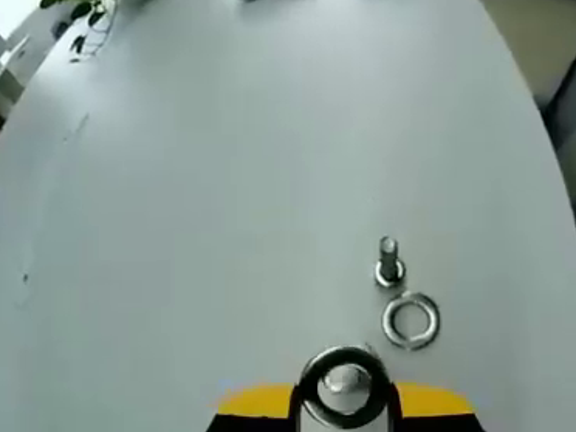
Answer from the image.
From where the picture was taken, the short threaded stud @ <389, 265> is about 16.7 centimeters away.
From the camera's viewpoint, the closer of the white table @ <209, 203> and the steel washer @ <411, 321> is the steel washer.
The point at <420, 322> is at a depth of 18.4 centimeters.
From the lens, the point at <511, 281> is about 17.5 centimeters away.
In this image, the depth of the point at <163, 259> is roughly 26.4 centimeters.
